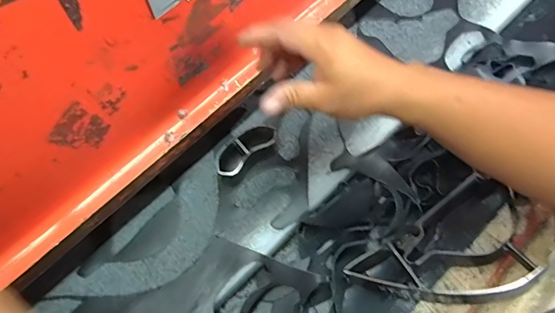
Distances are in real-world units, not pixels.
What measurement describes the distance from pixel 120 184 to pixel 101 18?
17.1 centimetres

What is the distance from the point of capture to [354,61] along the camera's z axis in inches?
13.48

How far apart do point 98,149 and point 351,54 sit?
0.776 ft

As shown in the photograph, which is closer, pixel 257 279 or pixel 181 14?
pixel 181 14

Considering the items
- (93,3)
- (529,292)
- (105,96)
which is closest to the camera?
(93,3)

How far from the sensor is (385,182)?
1.547ft

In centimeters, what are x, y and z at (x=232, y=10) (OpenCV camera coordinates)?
(-4.2, -13.5, 39.4)

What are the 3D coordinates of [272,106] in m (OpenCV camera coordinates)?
(-0.004, -0.042, 0.357)

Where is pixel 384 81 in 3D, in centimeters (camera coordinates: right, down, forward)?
(8.6, -6.0, 34.1)

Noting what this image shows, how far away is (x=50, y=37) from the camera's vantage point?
27.6 centimetres

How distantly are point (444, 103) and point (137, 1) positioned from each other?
9.82 inches

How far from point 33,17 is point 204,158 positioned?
261mm

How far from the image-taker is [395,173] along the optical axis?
477 millimetres

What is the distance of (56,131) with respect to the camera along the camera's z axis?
331 mm

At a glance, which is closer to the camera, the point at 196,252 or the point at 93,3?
the point at 93,3

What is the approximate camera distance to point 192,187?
18.81 inches

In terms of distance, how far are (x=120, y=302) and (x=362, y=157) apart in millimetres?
301

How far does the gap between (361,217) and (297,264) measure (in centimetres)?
8.9

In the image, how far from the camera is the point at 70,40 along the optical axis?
28.9 cm

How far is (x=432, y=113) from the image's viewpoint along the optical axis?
34.6 centimetres

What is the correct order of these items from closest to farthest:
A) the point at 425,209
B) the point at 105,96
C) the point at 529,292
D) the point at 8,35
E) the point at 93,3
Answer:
the point at 8,35 < the point at 93,3 < the point at 105,96 < the point at 529,292 < the point at 425,209

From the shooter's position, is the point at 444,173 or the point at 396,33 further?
the point at 396,33

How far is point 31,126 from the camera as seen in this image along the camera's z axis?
311 mm
